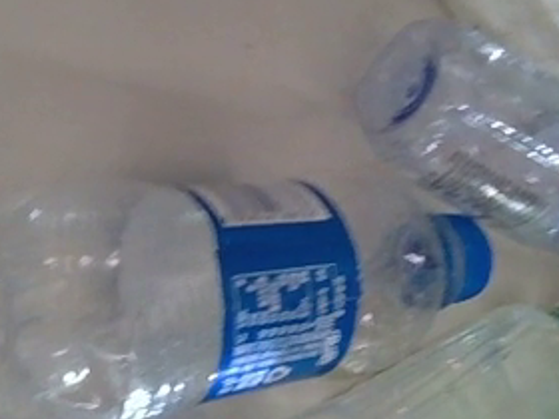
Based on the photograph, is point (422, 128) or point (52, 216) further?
point (422, 128)

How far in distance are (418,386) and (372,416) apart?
0.018 metres

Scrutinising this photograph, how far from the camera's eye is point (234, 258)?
18.5 centimetres

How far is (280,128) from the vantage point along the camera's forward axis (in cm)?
25.2

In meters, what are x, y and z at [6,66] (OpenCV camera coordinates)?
(-0.073, -0.038, 0.209)

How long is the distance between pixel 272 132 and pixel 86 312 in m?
0.102

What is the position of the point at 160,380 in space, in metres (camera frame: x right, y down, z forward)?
(-0.026, 0.038, 0.176)

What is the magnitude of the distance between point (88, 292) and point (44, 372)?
1.9 cm

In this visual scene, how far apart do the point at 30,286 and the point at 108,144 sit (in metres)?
0.065

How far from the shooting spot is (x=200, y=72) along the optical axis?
23.7 centimetres

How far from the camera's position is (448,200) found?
0.251m

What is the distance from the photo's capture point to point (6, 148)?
8.31 inches

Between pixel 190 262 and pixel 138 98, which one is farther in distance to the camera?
pixel 138 98

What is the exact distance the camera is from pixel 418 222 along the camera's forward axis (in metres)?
0.246

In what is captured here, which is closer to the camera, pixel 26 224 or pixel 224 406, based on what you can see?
pixel 26 224

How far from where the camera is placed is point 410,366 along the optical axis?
0.755 ft

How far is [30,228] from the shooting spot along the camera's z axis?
0.177 m
